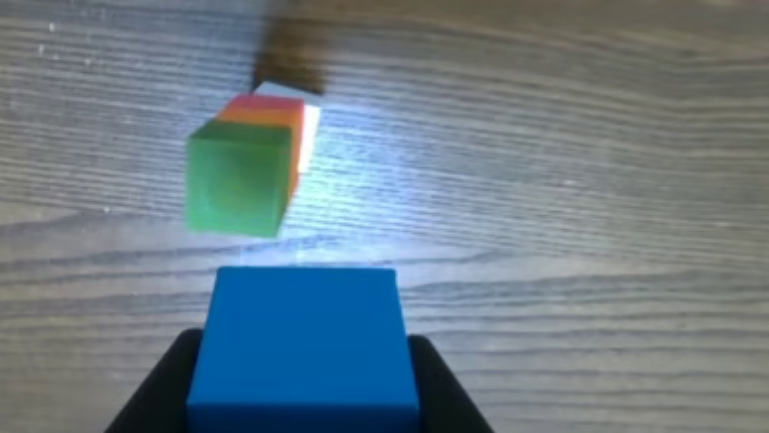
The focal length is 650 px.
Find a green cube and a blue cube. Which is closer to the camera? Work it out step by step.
Green cube: pixel (239, 151), depth ≈ 17.7 cm
Blue cube: pixel (301, 392), depth ≈ 7.2 cm
Comparison: 7.2 < 17.7
Answer: blue cube
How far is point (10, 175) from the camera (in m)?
0.290
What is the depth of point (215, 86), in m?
0.272
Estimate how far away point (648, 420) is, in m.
0.293
